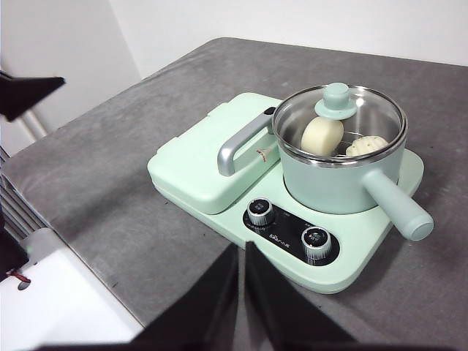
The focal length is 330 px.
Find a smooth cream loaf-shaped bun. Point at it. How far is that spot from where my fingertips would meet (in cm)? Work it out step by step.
Where the fingertips would meet: pixel (242, 253), depth ≈ 12.3 cm
Smooth cream loaf-shaped bun: pixel (322, 135), depth ≈ 43.3 cm
Forward = object depth - fingertip depth = 43.3 - 12.3 = 31.0 cm
Right of the fingertips ≈ 10.8 cm
Down from the fingertips ≈ -8.1 cm
Total distance = √(forward² + right² + down²) = √(31.0² + 10.8² + (-8.1)²) = 33.8 cm
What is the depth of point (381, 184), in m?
0.36
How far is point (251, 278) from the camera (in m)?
0.10
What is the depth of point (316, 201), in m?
0.41
